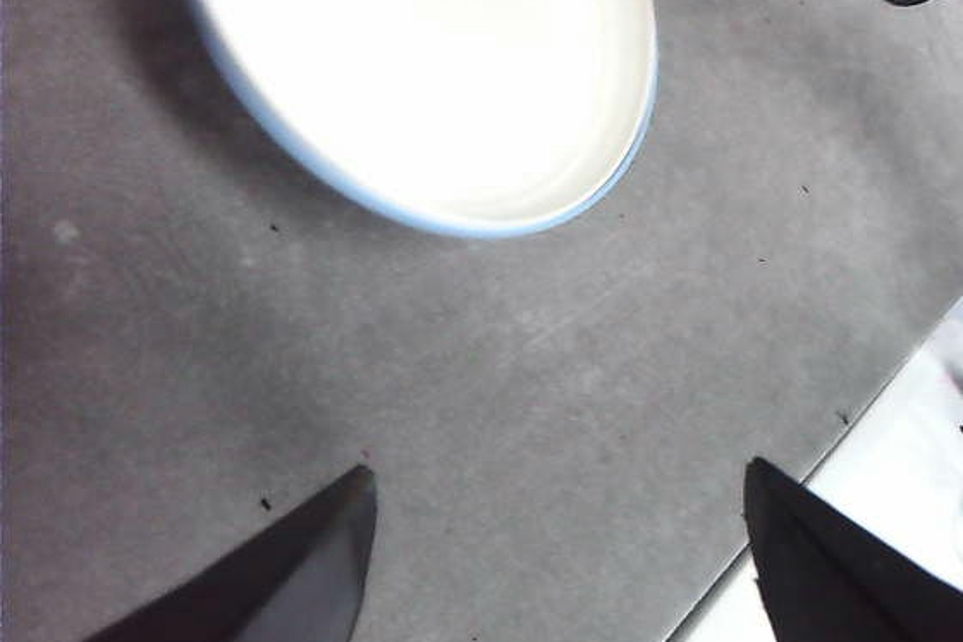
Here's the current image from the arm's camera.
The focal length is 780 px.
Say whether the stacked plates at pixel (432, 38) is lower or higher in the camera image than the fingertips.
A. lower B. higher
B.
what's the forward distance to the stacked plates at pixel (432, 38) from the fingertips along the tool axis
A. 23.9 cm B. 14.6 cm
A.
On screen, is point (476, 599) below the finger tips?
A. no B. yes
B.
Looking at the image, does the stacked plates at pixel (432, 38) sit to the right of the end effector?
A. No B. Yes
A.
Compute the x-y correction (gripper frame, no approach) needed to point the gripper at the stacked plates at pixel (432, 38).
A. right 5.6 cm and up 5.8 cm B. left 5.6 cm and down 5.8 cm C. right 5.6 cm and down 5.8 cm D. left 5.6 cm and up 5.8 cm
D.
